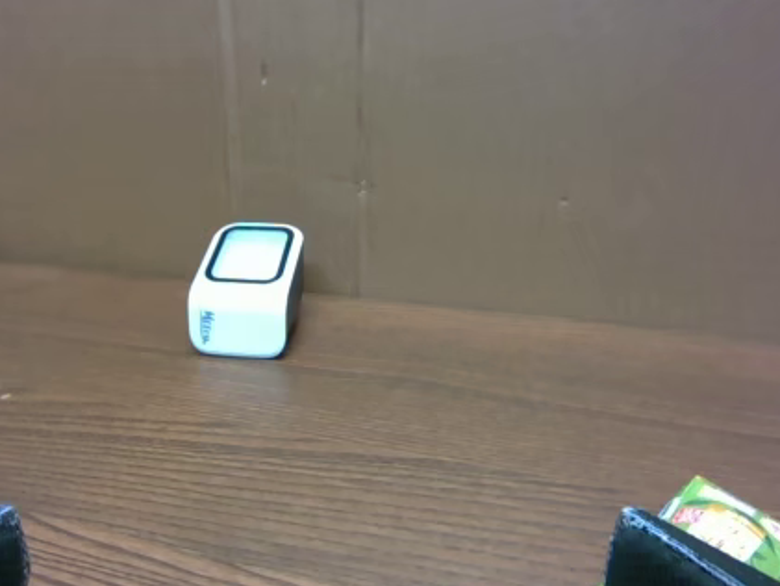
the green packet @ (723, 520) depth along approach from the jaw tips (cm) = 14.7
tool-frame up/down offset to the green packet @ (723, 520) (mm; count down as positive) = 132
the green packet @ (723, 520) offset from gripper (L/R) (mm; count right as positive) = 193
